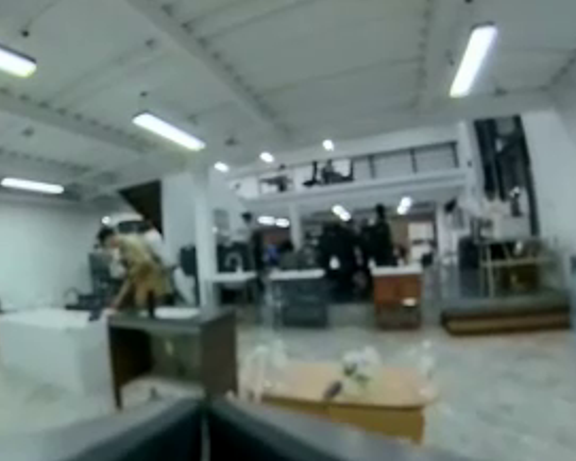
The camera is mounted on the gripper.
Checking: how far is the coffee table at <351, 394> from my camera right now (feet)? Round it. Tell me briefly.
Maybe 5 ft.
Which one is more distant from the lens: the spot at pixel <247, 71> or the spot at pixel <151, 168>? Tell me briefly.
the spot at pixel <151, 168>
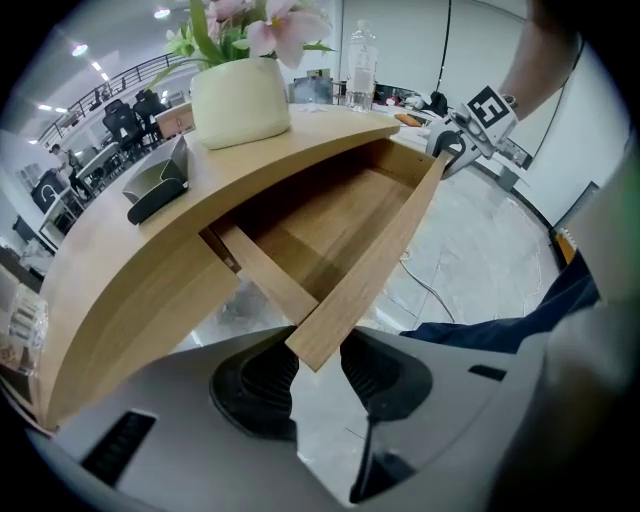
Checking: how far is the spot at pixel <432, 264> from my camera right now (feet)? Round it. Tell me briefly.
Maybe 2 ft.
Which one is more distant from the lens: the spot at pixel <442, 229> or the spot at pixel <413, 298>? Tell me briefly.
the spot at pixel <442, 229>
